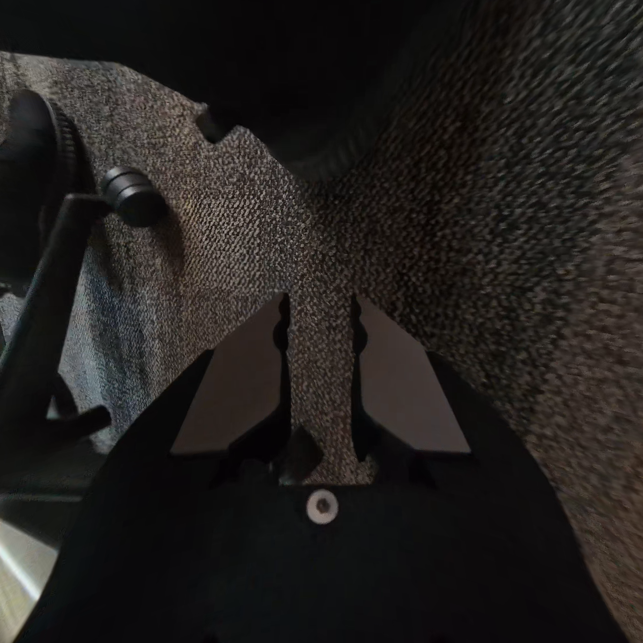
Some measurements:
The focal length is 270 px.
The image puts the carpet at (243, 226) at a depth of 32.8 cm.
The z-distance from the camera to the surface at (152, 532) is 4.6 cm.
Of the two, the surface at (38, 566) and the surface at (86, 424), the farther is the surface at (38, 566).
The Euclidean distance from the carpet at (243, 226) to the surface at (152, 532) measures 32.7 cm.
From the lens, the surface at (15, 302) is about 62.4 cm away.
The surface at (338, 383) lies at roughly 31.9 cm from the camera.
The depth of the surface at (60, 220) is 30.9 cm.
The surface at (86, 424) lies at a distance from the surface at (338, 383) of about 30.0 cm.
